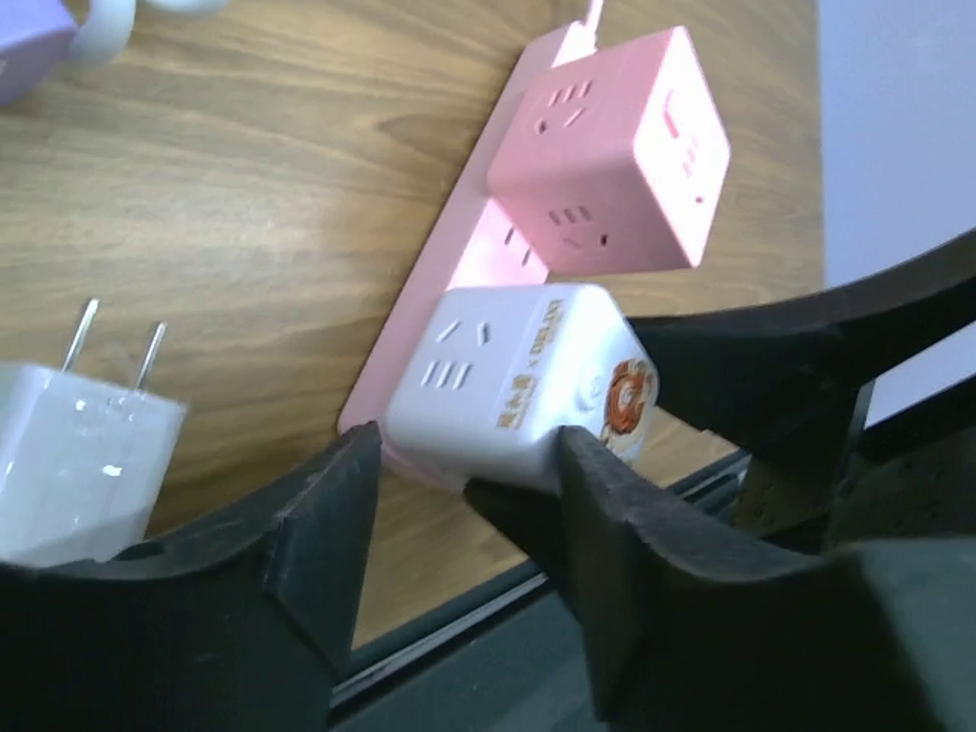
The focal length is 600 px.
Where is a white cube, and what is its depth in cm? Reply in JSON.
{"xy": [519, 382], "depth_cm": 15.9}
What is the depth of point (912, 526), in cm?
12.3
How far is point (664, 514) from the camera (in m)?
0.089
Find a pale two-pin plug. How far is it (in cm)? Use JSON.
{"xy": [84, 450], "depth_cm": 10.3}
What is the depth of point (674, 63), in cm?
19.2
